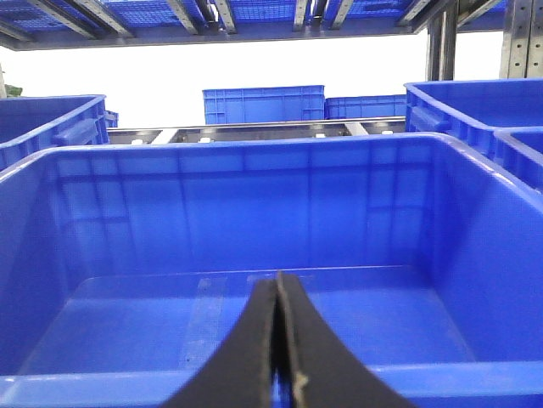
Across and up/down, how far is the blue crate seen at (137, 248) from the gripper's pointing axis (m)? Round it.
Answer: 0.16 m to the left and 0.16 m down
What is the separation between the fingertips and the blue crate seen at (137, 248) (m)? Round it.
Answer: approximately 0.40 m
